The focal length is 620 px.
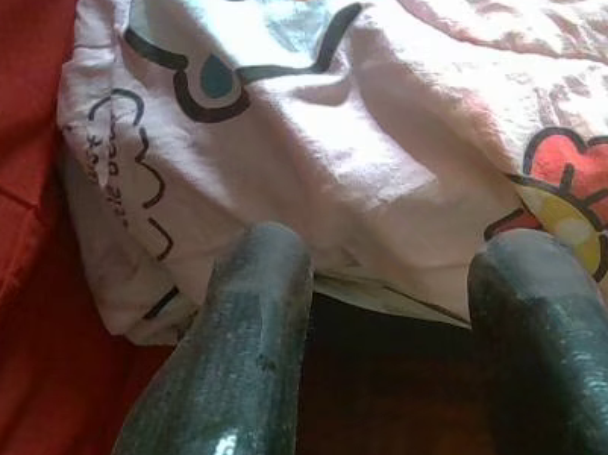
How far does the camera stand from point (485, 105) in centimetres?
27.0

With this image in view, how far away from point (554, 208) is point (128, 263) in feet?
1.094

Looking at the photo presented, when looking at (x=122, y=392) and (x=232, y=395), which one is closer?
(x=232, y=395)

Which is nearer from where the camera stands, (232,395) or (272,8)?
(232,395)

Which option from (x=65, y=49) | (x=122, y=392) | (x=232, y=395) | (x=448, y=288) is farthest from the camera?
(x=122, y=392)

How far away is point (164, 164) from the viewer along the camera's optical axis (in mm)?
372

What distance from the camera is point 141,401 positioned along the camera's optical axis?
0.066 metres

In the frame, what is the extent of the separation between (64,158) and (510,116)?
34.2 centimetres

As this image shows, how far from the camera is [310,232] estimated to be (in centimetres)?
33.8

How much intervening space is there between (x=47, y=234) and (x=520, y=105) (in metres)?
0.353

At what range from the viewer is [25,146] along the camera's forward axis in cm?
43.5

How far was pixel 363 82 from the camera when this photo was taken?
30.7cm

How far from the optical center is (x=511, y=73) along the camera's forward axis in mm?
272

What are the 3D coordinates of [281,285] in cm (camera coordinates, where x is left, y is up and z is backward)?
(0.3, -0.8, -8.1)

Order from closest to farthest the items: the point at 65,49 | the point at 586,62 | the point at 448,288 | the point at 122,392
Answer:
the point at 586,62 → the point at 448,288 → the point at 65,49 → the point at 122,392

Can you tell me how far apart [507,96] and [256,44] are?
13.5 cm

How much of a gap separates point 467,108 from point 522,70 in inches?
1.19

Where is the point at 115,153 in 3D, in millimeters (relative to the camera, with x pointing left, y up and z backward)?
(119, 47, -398)

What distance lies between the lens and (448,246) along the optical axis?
30.5cm

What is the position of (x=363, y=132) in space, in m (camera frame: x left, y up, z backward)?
(-0.029, 0.047, -0.305)

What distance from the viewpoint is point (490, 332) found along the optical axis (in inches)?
3.47

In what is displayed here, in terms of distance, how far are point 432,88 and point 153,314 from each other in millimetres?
326

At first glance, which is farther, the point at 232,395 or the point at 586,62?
the point at 586,62
